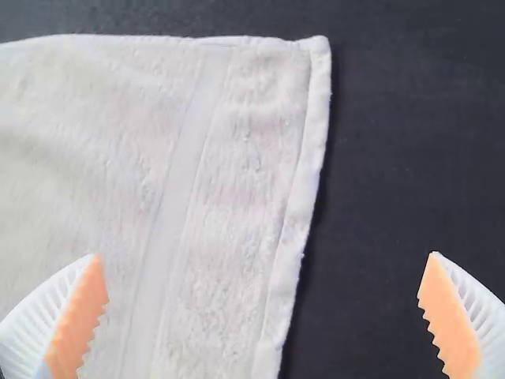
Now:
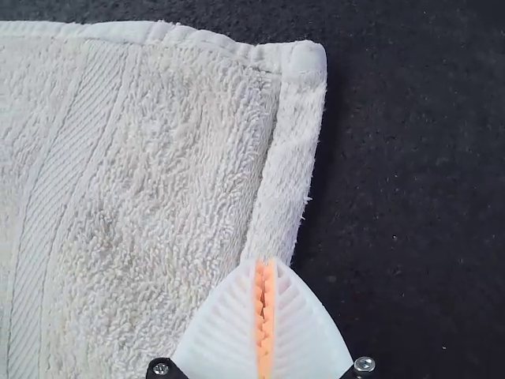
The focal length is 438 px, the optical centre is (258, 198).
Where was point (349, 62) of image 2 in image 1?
[339, 58]
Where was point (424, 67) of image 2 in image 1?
[375, 58]
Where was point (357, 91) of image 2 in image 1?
[343, 69]
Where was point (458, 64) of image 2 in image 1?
[392, 55]
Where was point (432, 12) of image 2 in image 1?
[379, 32]
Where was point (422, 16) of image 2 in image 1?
[374, 34]
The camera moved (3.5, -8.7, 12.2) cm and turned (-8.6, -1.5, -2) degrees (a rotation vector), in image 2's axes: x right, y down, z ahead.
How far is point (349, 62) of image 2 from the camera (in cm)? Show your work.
Match in image 1: (339, 58)
Lens distortion: too large to triangulate
Depth: about 12.7 cm
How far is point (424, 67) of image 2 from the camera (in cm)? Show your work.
Match in image 1: (375, 58)
Lens distortion: too large to triangulate
Depth: about 12.3 cm
